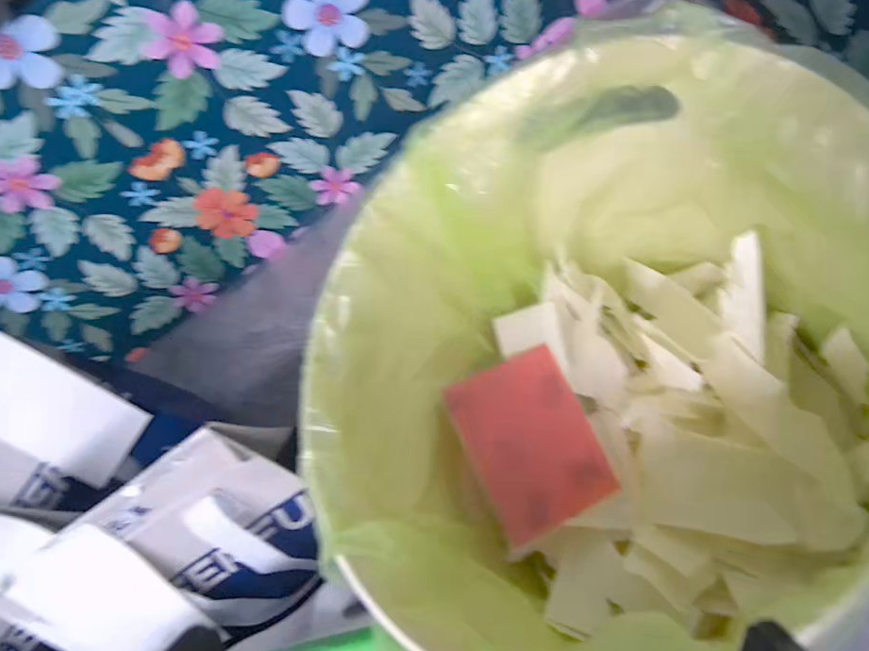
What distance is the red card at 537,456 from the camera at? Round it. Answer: 35 cm
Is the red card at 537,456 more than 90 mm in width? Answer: nope
